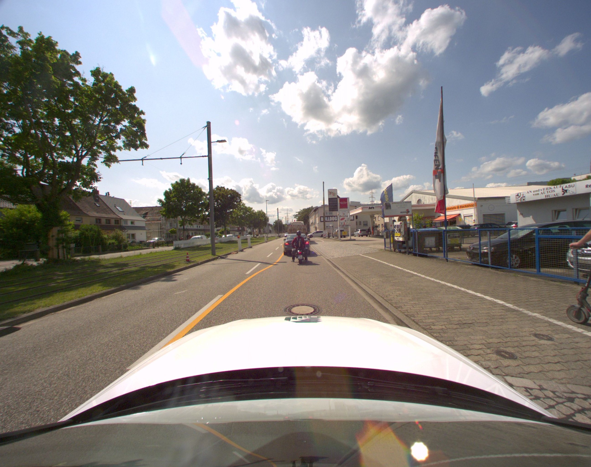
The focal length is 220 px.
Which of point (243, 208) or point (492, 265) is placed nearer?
point (492, 265)

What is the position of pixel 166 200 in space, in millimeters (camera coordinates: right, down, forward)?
(-17788, -4158, 29460)

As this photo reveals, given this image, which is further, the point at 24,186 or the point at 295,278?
the point at 24,186

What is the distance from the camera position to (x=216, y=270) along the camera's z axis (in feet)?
32.1

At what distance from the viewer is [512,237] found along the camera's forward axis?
19.9 ft

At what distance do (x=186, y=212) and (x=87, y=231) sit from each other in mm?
12166

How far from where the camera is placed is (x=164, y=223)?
53.9m

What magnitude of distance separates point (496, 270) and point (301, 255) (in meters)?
7.14

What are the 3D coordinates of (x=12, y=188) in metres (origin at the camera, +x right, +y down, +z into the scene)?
(-16.29, -2.47, 12.53)

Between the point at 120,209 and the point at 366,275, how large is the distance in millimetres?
54521

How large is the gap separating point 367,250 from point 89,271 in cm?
1648

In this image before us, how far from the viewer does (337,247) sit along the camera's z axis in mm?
19860

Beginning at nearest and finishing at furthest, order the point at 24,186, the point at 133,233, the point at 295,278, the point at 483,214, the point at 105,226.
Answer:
the point at 295,278
the point at 24,186
the point at 483,214
the point at 105,226
the point at 133,233

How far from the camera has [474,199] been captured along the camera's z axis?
27717mm

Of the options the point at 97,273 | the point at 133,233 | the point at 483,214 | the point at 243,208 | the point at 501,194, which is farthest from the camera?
the point at 243,208

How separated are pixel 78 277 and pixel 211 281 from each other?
7.20 m

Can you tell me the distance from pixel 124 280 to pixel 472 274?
37.3ft

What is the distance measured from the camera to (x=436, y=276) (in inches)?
257

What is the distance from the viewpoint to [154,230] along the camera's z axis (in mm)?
53757

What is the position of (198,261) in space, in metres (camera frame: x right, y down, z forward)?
(-6.02, 1.72, 13.13)

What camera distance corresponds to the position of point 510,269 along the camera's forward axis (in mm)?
6240

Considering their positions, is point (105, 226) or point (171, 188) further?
point (105, 226)

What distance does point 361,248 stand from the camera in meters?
16.9
